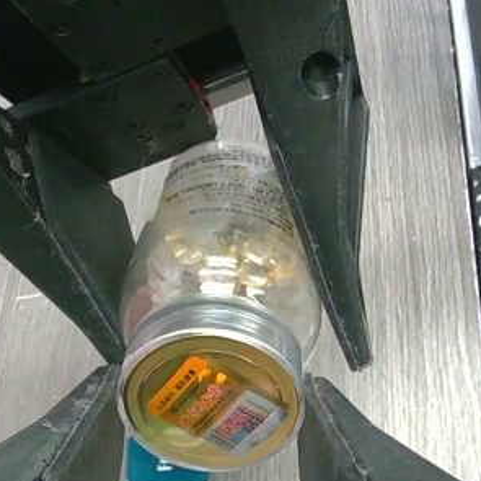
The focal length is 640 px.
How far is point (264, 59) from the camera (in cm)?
12.2
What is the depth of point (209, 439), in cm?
14.1
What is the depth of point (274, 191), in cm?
16.6
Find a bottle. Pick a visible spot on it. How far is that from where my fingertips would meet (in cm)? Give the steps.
Where the fingertips would meet: pixel (206, 385), depth ≈ 14.9 cm
Bottle: pixel (220, 305), depth ≈ 13.4 cm
Forward = object depth − fingertip depth = 13.4 − 14.9 = -1.5 cm
Right of the fingertips ≈ 0.3 cm
Down from the fingertips ≈ -1.8 cm
Total distance = √(forward² + right² + down²) = √((-1.5)² + 0.3² + (-1.8)²) = 2.4 cm
